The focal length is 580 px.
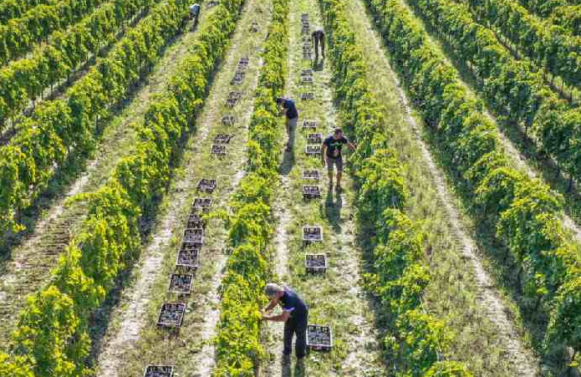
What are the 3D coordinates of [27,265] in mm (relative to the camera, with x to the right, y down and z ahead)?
(-6397, 1869, 14252)

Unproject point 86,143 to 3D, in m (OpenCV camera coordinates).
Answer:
(-6.41, -1.42, 18.44)

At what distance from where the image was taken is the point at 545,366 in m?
11.5

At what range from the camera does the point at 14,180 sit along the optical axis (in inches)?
585

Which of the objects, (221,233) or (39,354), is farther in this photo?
(221,233)

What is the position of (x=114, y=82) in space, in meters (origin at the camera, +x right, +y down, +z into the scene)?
(-6.57, -3.96, 21.88)

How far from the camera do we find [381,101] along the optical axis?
2319 centimetres

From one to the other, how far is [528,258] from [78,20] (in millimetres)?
27812

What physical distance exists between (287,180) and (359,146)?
2542 mm

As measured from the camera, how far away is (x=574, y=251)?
13.0 metres

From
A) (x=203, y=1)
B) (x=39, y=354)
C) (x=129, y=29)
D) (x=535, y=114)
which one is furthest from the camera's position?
(x=203, y=1)

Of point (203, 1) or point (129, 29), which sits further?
point (203, 1)

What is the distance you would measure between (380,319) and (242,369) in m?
4.11

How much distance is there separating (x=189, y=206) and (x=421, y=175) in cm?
725

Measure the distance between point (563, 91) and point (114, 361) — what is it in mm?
21768

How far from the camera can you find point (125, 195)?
556 inches

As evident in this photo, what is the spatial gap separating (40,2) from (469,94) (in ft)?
79.3

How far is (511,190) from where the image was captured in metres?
14.4

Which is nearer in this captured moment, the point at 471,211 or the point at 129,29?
the point at 471,211

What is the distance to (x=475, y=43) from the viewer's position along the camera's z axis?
83.5ft

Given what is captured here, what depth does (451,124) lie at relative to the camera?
1864 cm

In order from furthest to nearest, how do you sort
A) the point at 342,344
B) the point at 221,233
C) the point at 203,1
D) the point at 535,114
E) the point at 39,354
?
the point at 203,1 > the point at 535,114 > the point at 221,233 > the point at 342,344 > the point at 39,354

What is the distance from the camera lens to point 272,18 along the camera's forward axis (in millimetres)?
33437
